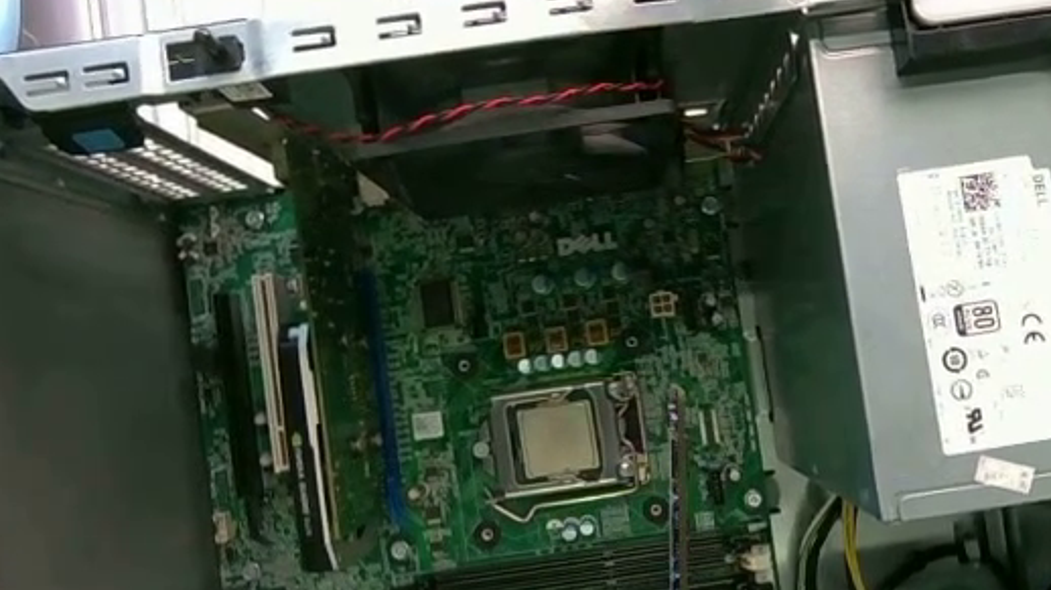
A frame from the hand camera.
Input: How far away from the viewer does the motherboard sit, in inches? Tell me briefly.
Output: Depth: 14.0 in.
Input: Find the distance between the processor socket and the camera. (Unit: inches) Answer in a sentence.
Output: The depth is 13.8 in.
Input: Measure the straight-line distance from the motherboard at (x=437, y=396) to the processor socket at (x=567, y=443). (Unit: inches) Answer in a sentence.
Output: My estimate is 2.4 in.
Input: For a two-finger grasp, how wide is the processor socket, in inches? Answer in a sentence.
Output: I'd estimate 2.6 in.
